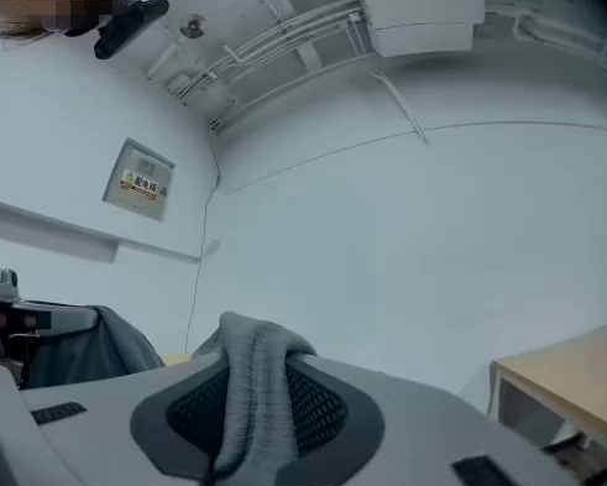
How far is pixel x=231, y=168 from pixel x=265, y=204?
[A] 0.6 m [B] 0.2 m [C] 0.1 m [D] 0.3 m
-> [A]
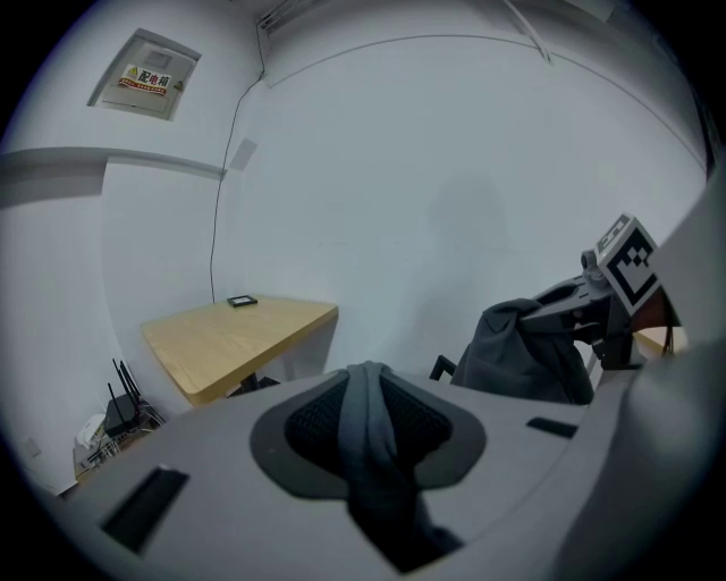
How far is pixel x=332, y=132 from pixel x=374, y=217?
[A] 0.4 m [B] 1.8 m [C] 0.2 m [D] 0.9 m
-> [A]
